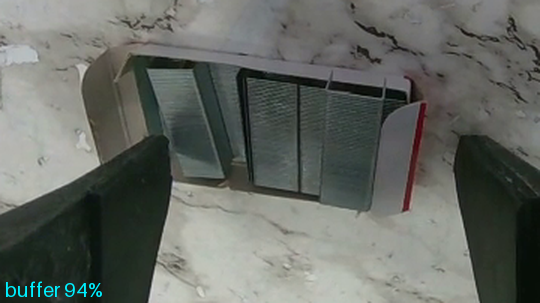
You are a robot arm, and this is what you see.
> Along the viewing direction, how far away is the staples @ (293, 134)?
146 millimeters
